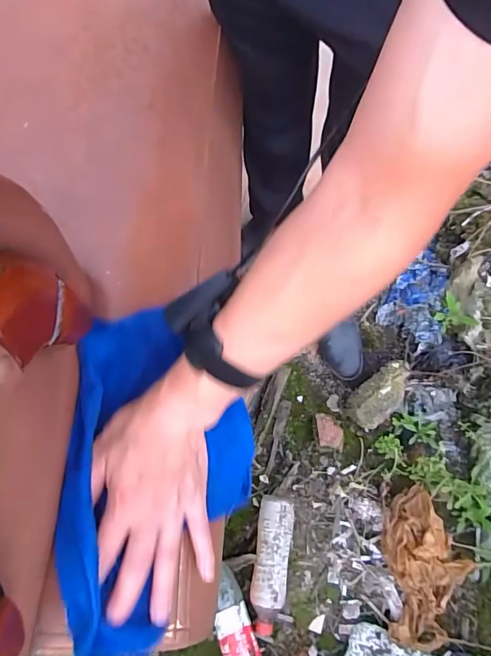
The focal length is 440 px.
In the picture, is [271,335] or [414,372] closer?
[271,335]

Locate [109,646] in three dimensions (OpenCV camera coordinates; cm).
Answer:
(-10.3, 24.1, 33.2)

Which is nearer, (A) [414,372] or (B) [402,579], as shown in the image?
(B) [402,579]

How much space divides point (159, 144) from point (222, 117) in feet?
0.43

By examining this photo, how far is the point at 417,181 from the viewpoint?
22.5 centimetres

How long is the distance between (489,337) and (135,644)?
0.87 meters

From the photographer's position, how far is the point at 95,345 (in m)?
0.40

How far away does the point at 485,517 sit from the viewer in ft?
2.70

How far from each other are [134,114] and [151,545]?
47.3 centimetres

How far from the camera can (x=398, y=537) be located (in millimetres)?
802

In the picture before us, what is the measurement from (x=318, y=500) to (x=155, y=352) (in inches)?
25.01

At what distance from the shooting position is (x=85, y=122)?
51.4cm

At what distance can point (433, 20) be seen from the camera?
176 mm

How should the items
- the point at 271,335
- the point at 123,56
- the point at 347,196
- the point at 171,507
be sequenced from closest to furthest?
the point at 347,196, the point at 271,335, the point at 171,507, the point at 123,56

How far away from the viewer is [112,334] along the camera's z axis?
413 mm

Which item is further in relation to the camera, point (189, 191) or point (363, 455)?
point (363, 455)

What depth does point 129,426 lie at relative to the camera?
0.36 m

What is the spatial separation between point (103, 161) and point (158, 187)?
69 millimetres

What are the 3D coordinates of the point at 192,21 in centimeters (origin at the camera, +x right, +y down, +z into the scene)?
(-7.8, -45.0, 64.6)

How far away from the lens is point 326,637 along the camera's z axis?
0.81m

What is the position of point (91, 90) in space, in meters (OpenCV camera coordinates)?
(-0.189, -0.291, 0.538)

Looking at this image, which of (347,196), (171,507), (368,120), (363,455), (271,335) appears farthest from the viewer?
(363,455)

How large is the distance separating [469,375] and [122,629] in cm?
87.0
